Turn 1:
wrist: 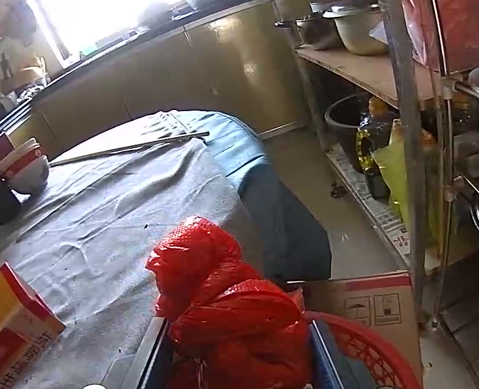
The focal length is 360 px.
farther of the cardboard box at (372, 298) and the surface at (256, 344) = cardboard box at (372, 298)
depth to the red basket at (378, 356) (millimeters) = 263
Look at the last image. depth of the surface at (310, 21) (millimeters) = 890
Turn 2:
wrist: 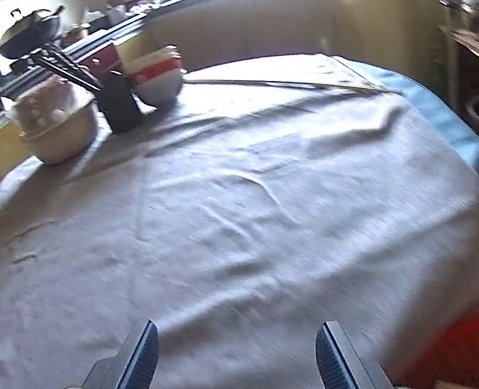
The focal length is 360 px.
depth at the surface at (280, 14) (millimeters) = 1490
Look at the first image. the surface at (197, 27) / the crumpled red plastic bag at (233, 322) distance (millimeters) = 1676
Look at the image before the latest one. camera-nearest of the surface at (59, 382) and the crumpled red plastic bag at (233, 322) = crumpled red plastic bag at (233, 322)
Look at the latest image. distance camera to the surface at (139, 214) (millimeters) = 416
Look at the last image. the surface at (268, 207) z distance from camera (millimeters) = 359
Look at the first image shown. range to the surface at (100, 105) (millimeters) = 1683
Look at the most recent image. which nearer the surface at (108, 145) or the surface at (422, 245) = surface at (422, 245)
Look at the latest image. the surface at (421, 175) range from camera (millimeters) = 326
